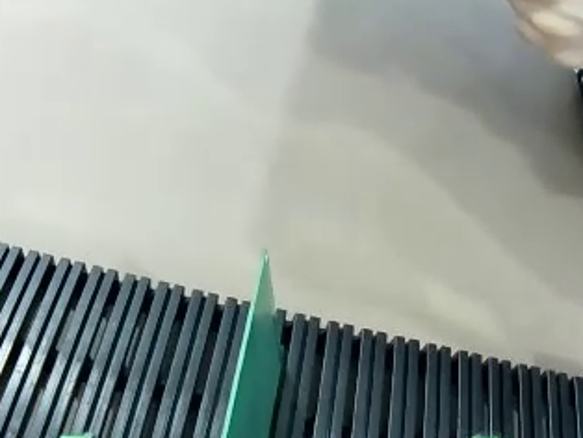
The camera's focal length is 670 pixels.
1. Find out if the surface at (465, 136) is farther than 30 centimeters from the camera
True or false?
true
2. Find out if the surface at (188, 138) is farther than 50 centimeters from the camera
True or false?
false
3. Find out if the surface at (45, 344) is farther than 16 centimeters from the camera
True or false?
true
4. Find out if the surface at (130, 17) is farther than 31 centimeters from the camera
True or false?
true
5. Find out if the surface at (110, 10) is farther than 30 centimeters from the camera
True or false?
true
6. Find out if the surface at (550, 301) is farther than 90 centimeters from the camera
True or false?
false
